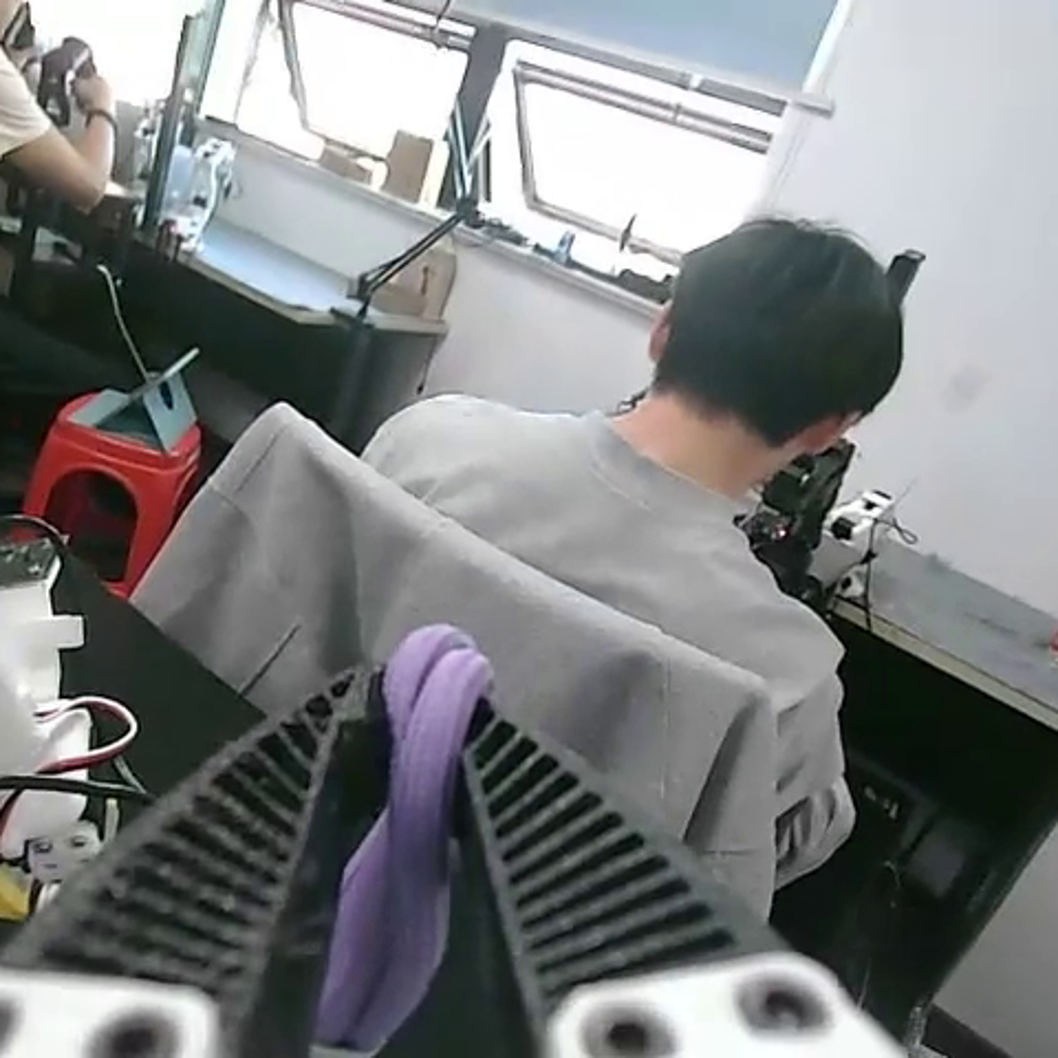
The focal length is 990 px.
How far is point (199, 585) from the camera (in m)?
0.834
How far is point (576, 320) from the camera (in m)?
2.421
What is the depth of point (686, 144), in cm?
222.8
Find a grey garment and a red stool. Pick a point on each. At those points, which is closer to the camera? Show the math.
Grey garment: at (296, 571), depth: about 80.3 cm
Red stool: at (80, 452), depth: about 184.7 cm
Compare the depths: 80.3 < 184.7
Answer: grey garment
